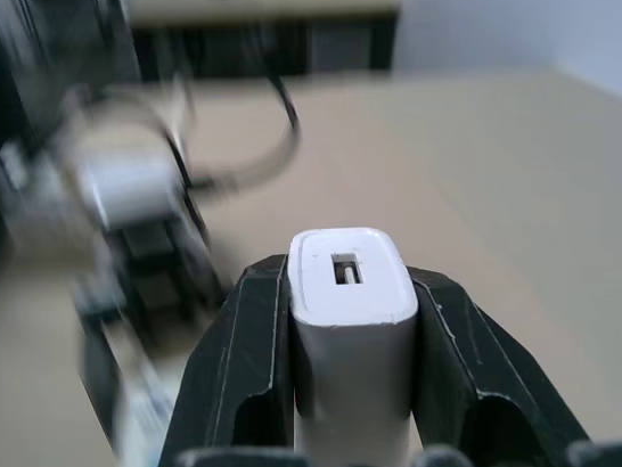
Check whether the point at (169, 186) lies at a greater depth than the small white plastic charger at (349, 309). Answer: Yes.
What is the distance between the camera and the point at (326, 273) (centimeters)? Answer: 8.2
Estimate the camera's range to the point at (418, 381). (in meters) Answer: 0.078
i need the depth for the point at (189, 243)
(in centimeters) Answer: 27.7
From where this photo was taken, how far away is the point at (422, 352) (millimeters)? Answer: 76
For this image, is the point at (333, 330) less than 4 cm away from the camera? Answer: No.
